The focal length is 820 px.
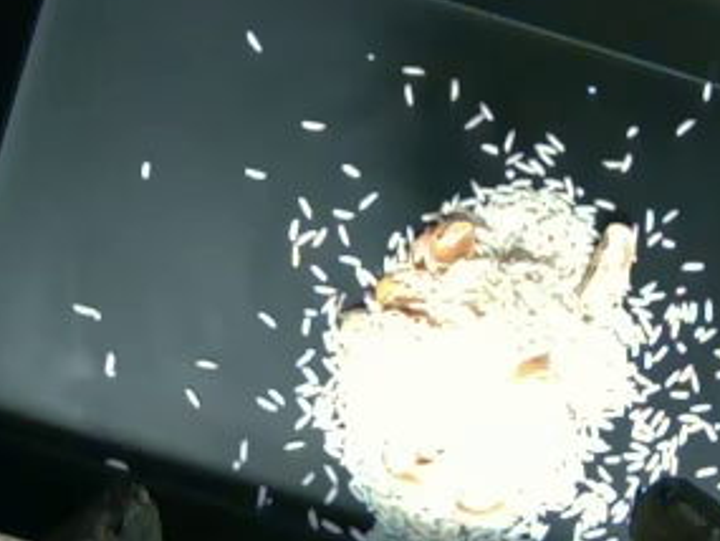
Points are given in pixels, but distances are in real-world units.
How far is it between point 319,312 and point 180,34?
9.4cm

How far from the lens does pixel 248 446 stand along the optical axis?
0.838 feet

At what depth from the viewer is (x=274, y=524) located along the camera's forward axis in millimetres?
256

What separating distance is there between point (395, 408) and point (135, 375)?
0.263 feet

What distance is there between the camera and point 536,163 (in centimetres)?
24.7

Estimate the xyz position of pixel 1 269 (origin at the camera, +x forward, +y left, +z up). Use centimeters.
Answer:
(25.4, 10.9, 0.1)

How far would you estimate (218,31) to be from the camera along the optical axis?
0.247 m

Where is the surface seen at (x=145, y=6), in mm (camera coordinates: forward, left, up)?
(247, 65, 80)

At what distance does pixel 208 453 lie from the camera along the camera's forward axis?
10.08 inches

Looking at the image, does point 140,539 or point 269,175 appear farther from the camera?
point 269,175

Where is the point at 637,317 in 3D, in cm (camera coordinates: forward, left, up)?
(25.0, -8.5, -1.4)

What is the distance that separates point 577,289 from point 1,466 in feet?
0.590

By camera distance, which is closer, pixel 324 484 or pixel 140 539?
pixel 140 539

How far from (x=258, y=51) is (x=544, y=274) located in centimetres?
10.9

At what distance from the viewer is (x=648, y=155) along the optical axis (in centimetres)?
24.7

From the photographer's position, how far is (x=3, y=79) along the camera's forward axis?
0.800 feet

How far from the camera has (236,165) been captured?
0.819 ft

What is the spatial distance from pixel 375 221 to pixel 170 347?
0.073 m

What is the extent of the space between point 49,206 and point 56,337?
0.132ft

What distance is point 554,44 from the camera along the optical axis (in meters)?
0.245
